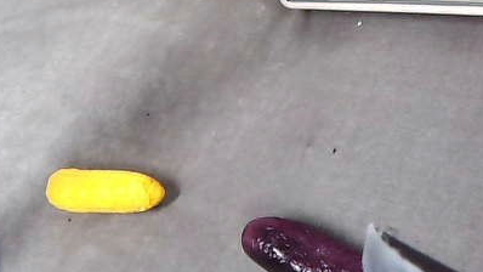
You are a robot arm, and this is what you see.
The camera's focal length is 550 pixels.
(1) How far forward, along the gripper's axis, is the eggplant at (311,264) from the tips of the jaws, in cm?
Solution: 22.1 centimetres.
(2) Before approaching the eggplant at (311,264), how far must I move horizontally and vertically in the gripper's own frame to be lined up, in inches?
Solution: Right: 3.5 inches, then down: 6.2 inches.
